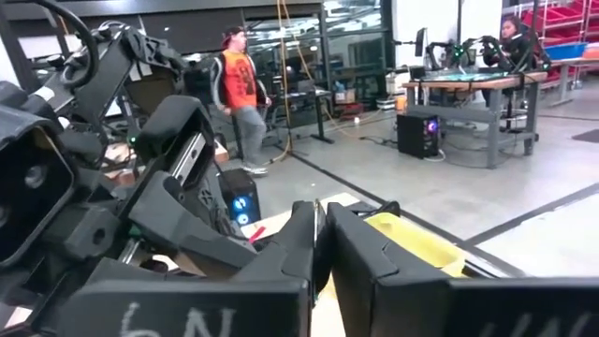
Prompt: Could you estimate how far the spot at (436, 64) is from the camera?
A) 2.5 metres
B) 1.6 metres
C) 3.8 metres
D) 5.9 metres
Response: C

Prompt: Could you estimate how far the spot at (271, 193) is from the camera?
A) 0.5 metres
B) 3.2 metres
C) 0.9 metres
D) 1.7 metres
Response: B

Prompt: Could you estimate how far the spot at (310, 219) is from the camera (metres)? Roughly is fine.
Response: 0.1 metres

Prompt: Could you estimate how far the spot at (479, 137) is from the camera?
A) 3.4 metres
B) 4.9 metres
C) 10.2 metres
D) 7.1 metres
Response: A

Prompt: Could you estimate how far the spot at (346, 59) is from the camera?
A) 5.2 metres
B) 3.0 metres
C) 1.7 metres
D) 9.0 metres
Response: A

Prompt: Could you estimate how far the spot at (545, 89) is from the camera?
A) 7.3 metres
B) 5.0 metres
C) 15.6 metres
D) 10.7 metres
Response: B

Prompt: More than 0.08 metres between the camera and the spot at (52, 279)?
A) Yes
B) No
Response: A

